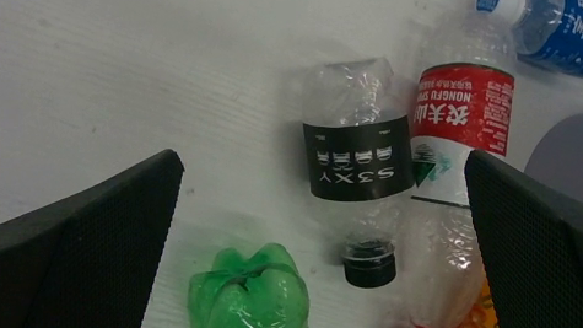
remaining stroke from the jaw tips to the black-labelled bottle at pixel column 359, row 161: 0.07 metres
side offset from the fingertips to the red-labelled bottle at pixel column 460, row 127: right: 0.08 metres
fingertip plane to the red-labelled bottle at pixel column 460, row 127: 0.10 metres
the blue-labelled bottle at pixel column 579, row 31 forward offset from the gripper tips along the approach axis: 0.18 metres
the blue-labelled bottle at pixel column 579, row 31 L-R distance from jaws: right: 0.18 metres
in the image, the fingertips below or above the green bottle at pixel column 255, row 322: above
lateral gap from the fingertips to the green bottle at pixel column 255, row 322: left: 0.03 metres
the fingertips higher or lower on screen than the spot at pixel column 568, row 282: higher
